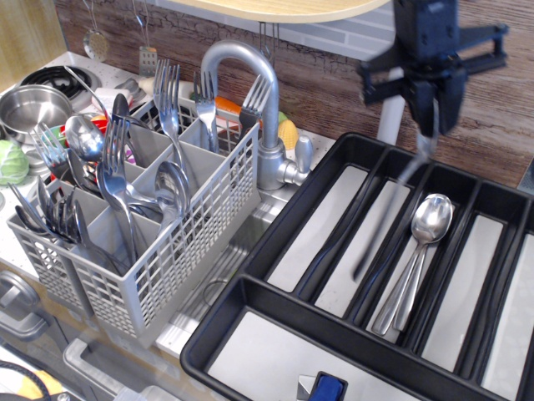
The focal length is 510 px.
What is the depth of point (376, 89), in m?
0.356
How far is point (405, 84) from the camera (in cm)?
35.4
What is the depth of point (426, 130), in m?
0.373
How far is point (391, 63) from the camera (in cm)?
34.1
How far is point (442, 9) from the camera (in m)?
0.315
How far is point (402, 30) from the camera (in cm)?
35.0
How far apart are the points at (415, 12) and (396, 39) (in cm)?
4.8
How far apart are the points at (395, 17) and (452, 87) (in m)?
0.063
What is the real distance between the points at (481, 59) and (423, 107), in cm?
5.0
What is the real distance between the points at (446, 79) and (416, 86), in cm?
2.2
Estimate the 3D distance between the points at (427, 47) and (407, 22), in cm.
2.1
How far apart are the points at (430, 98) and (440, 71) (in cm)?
2.0
